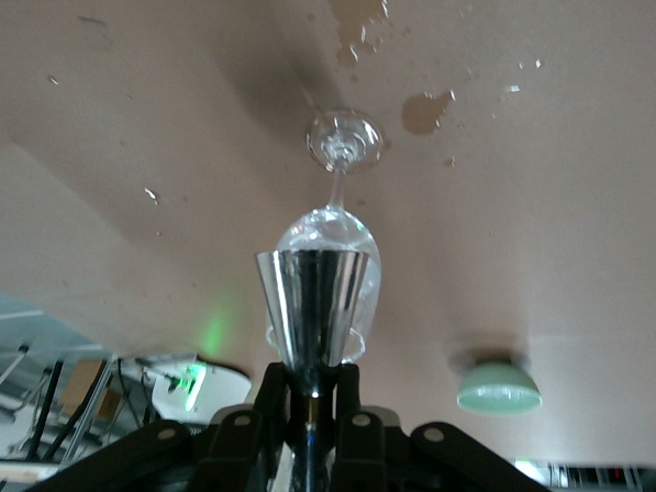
How far do you reckon point (510, 203) is from the cup at (313, 302)? Answer in a sentence.
As the crow flies, point (510, 203) to the cup at (313, 302) is 33.5 cm.
Point (328, 439) to point (338, 26), how far? Answer in a sentence.
The direct distance between point (328, 439) and point (338, 26) works out to 27.2 cm.
What is the Euclidean distance between point (369, 22) and point (133, 435)? Answer in a sentence.
The direct distance between point (369, 22) and point (133, 435) works out to 28.9 cm.
How far do you reckon point (337, 183) is from point (584, 4)? Answer in a sentence.
As the crow flies, point (337, 183) to point (584, 4) is 23.8 cm.
Distance of the cup at (313, 302) from the lens? Answer in a sentence.
From the viewpoint of this photo, the cup at (313, 302) is 14.4 cm away.
What depth does the camera see point (510, 203) at? Answer in a sentence.
The depth of point (510, 203) is 41.6 cm.
I need to know: is point (328, 439) over 30 cm from the camera?
No
